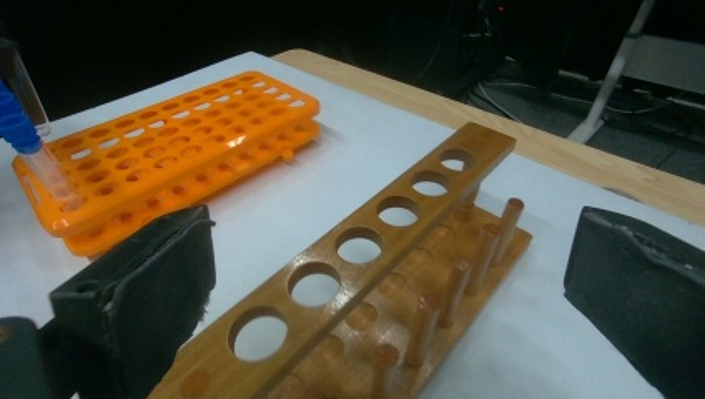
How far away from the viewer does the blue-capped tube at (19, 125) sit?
Approx. 20.4 cm.
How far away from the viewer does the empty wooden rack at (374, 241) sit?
Approx. 18.1 cm.
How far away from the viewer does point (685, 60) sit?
Approx. 123.0 cm.
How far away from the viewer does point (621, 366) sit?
Approx. 20.8 cm.
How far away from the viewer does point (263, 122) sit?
Approx. 34.4 cm.
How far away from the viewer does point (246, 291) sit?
Approx. 25.4 cm.
